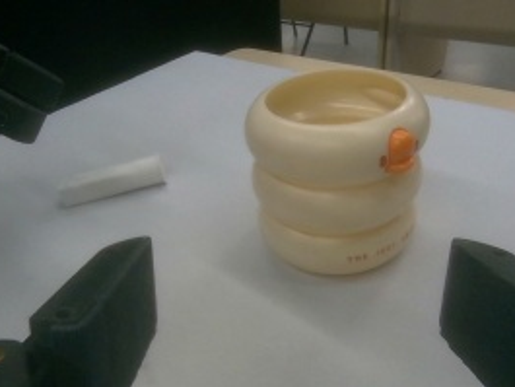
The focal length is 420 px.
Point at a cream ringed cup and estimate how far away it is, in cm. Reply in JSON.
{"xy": [335, 164], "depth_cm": 20.9}
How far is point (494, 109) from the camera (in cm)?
41.3
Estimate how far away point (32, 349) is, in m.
0.065
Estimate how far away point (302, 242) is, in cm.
25.2
